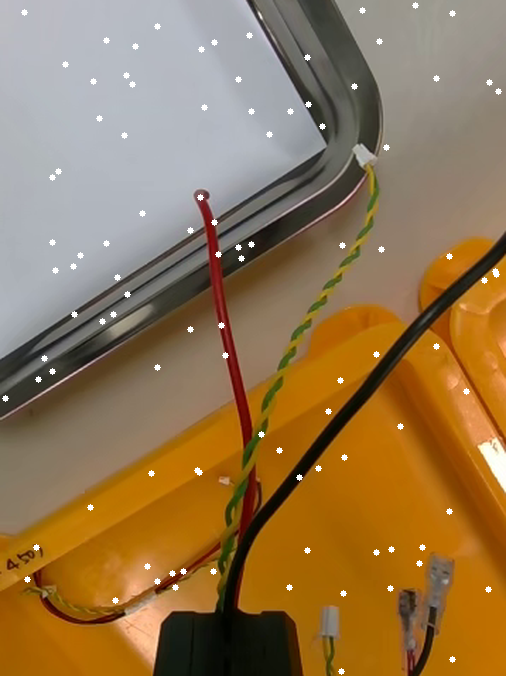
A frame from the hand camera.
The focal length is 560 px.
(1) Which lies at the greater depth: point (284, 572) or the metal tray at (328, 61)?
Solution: point (284, 572)
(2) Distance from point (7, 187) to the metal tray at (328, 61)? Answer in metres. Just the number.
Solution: 0.156
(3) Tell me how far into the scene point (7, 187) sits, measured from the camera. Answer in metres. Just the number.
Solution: 0.262
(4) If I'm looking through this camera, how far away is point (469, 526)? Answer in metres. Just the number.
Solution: 0.316
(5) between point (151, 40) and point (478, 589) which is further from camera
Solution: point (478, 589)
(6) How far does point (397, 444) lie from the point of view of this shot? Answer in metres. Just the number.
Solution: 0.302
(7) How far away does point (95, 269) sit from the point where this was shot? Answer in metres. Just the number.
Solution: 0.273
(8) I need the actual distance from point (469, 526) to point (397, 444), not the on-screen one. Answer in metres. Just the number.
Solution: 0.068
